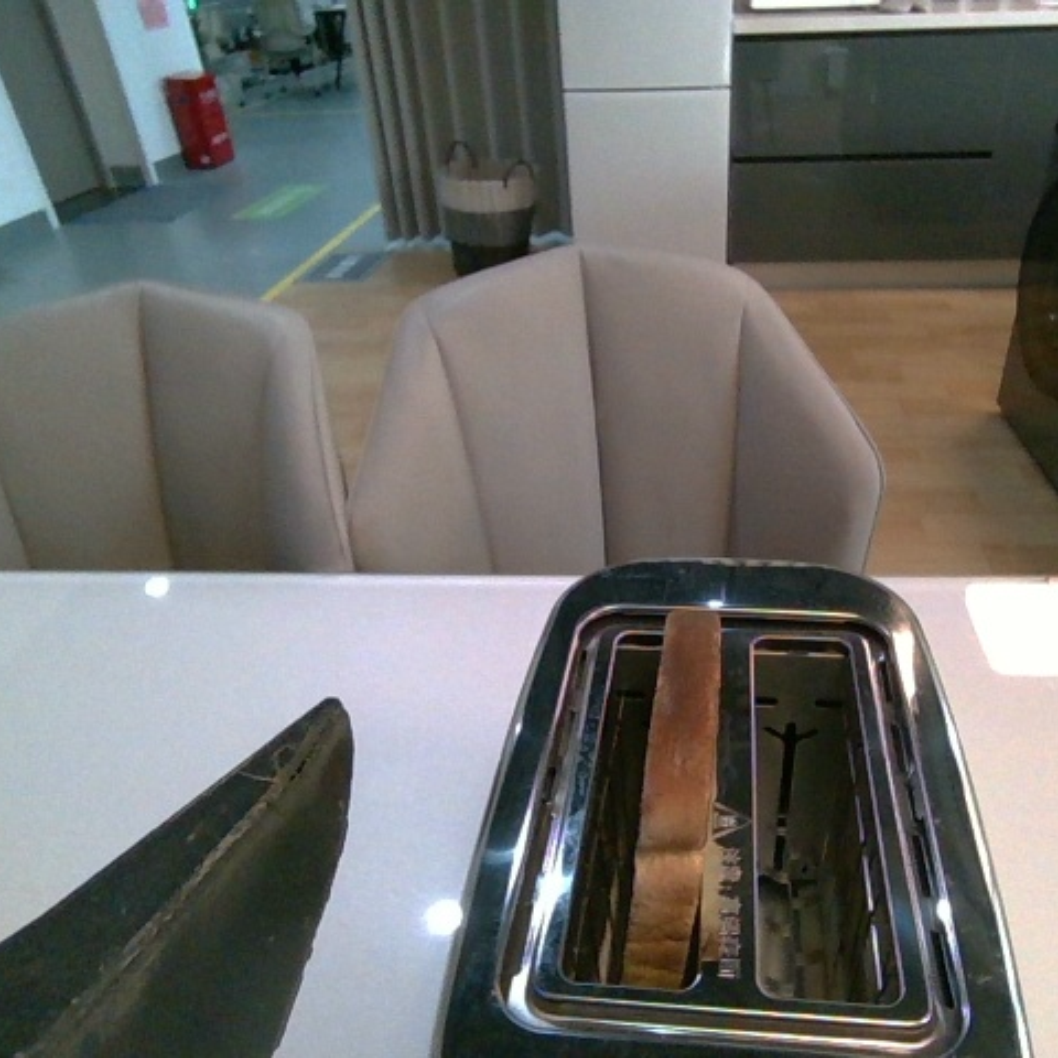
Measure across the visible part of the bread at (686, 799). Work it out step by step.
True size ~ 1.9 cm
Edges: (643, 794), (711, 802)
Size in the image = sqrt((711 - 643)**2 + (802 - 794)**2) = 68 px
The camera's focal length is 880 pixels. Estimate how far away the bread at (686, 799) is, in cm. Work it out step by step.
Distance from the camera = focal length * true size / size in the image = 880 * 1.9 / 68 = 24.6 cm
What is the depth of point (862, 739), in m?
0.30
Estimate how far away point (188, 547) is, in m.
0.86
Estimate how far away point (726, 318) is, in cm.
84.5
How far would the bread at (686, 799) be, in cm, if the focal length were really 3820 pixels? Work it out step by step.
Distance from the camera = focal length * true size / size in the image = 3820 * 1.9 / 68 = 106.7 cm
